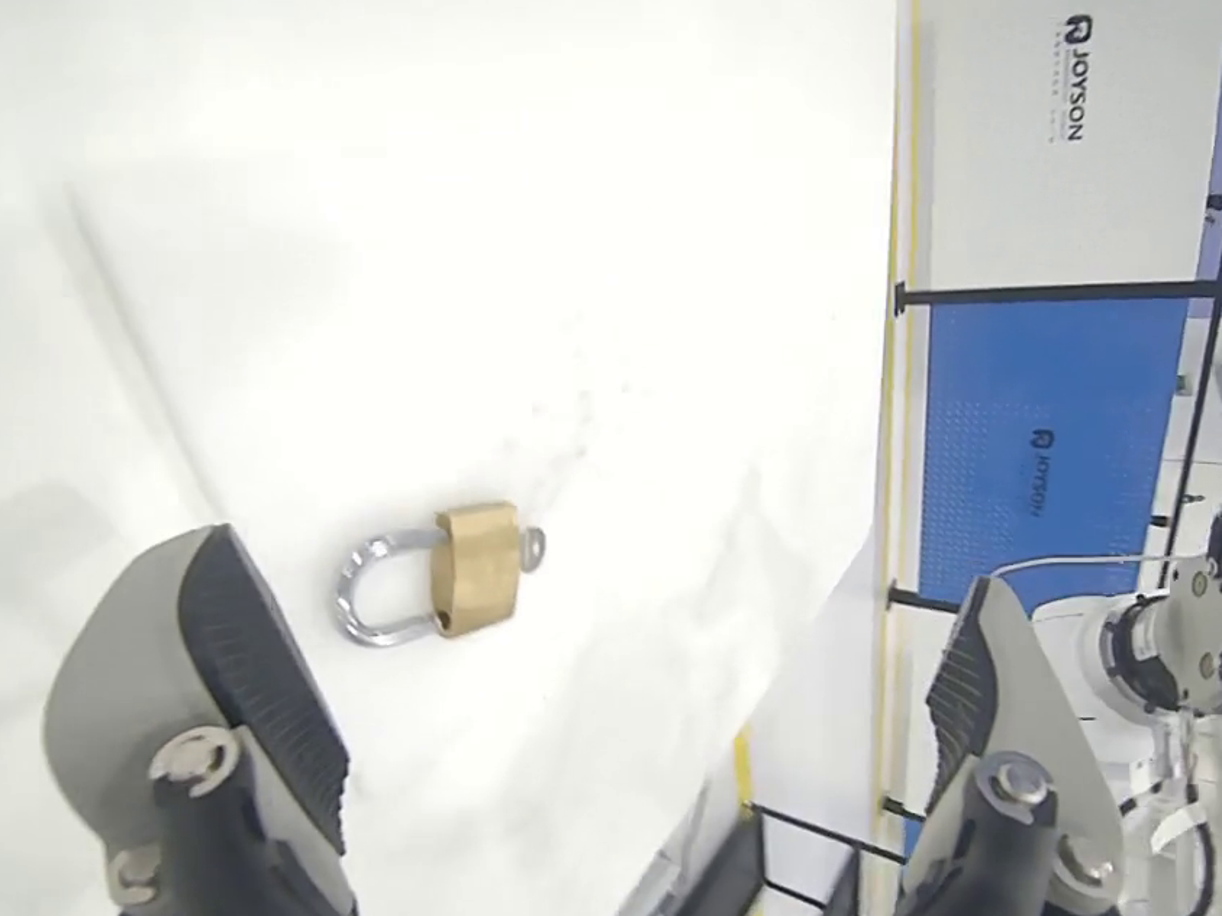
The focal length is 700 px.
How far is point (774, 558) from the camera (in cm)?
55.1
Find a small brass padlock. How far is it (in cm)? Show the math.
Pixel: (481, 550)
Opposite edges: (426, 531), (461, 634)
Span in pixels = √((461 − 426)² + (634 − 531)²) = 109 px
Physical span ≈ 3.9 cm
Distance from the camera = focal length × physical span ÷ span in pixels = 700 × 3.9 ÷ 109 = 25.0 cm
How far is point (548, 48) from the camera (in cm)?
24.4
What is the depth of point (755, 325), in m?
0.43
